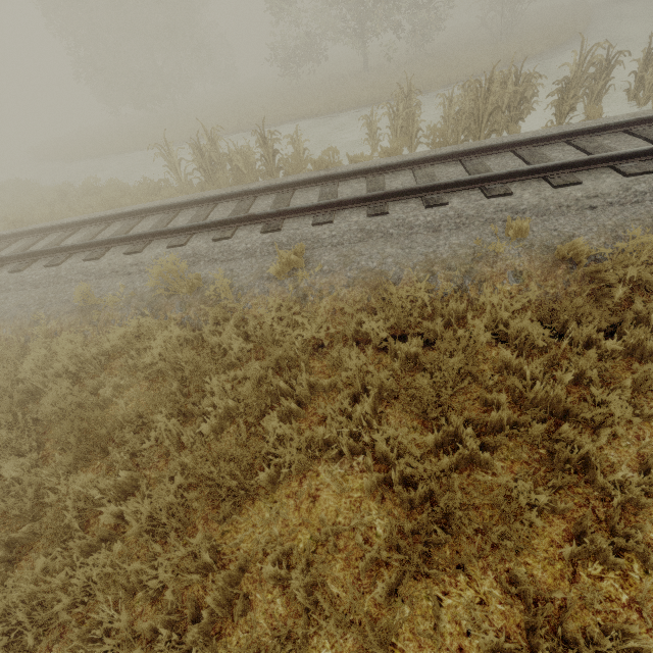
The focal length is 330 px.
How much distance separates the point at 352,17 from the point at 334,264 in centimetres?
2164

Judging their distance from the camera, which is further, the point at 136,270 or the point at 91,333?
the point at 136,270

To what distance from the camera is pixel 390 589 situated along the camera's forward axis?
2.40 metres

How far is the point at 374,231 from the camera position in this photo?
5.49 meters

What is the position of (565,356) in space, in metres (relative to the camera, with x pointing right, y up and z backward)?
(2.73, -0.34, -3.72)

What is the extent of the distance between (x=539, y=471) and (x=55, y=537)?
4431mm

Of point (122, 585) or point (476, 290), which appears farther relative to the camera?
point (476, 290)

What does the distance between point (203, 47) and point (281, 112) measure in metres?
16.7

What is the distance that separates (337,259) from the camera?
5.20 meters

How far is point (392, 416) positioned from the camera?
3.60 metres

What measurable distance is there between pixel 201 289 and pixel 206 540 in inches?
148

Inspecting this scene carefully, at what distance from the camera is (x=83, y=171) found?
20.1m

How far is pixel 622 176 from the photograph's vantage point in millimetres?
5062

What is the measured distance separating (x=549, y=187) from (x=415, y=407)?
177 inches

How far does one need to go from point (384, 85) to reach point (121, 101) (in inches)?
931

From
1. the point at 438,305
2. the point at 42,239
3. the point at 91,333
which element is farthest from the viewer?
the point at 42,239

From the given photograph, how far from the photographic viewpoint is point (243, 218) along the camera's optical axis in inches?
254

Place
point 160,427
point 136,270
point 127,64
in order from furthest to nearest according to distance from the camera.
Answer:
point 127,64
point 136,270
point 160,427

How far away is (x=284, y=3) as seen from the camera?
61.8 feet

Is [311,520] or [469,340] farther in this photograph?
[469,340]

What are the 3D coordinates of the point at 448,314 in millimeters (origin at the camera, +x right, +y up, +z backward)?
(1596, 154, -4273)

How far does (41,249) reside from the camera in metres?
7.30
